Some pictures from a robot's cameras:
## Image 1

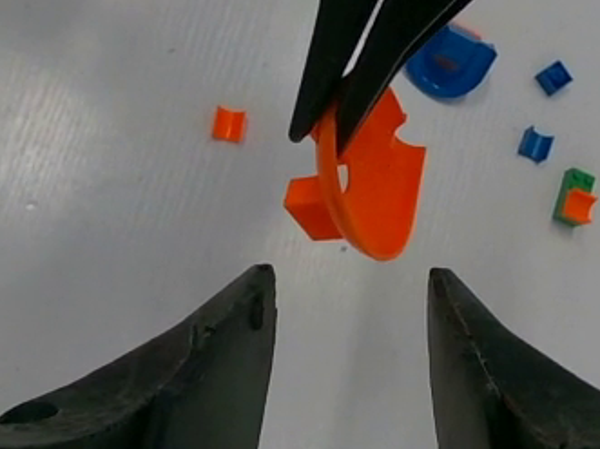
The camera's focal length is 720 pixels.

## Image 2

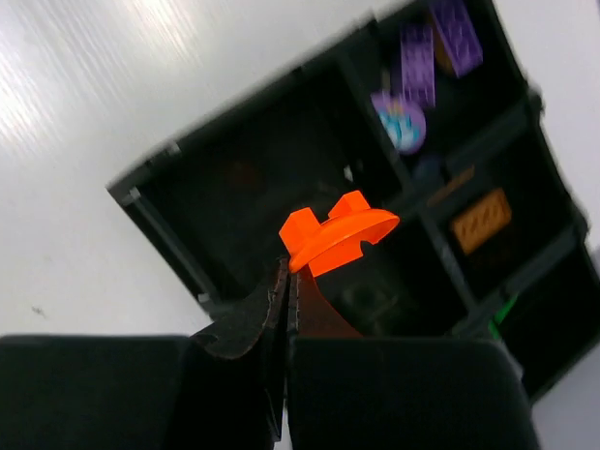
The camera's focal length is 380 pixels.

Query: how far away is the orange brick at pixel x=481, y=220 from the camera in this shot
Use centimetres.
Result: 37.6
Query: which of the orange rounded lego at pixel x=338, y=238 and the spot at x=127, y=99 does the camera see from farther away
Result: spot at x=127, y=99
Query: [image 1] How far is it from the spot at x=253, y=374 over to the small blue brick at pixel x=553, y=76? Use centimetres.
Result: 35.2
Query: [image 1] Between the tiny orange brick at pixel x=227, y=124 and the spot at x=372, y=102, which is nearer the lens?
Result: spot at x=372, y=102
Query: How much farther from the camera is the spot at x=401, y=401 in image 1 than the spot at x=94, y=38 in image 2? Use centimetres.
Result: 11.7
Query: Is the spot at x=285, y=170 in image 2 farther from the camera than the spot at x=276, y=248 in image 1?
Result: No.
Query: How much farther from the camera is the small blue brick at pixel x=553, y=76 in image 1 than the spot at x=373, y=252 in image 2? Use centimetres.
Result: 6.1
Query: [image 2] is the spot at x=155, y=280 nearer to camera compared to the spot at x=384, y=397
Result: No.
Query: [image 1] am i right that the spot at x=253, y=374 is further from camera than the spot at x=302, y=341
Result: No.
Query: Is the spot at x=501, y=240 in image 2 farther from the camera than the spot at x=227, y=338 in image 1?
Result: Yes.
